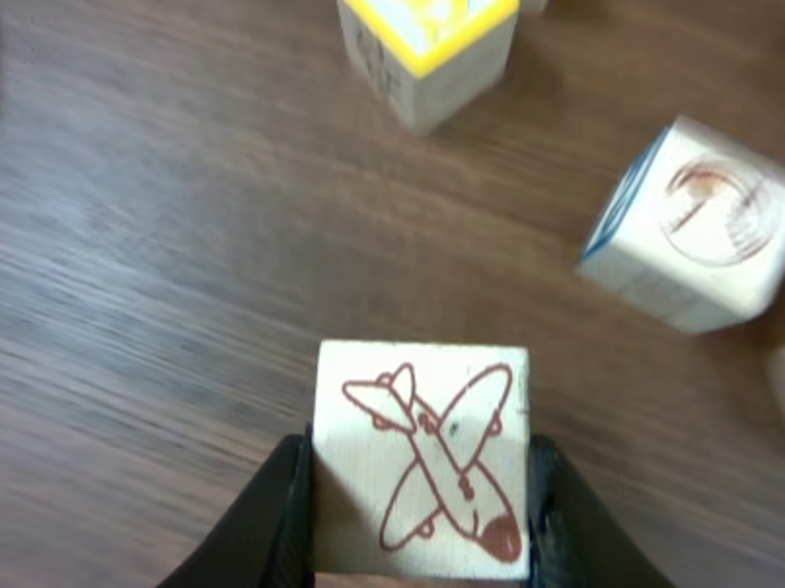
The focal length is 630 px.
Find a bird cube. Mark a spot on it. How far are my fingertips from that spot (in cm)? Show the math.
Where the fingertips would meet: pixel (423, 467), depth ≈ 9.5 cm
Bird cube: pixel (692, 244), depth ≈ 11.9 cm
Forward = object depth − fingertip depth = 11.9 − 9.5 = 2.4 cm
Right of the fingertips ≈ 5.1 cm
Down from the fingertips ≈ -3.3 cm
Distance = √(forward² + right² + down²) = √(2.4² + 5.1² + (-3.3)²) = 6.5 cm
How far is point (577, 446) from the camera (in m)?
0.138
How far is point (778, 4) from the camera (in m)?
0.168
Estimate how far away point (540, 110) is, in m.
0.159
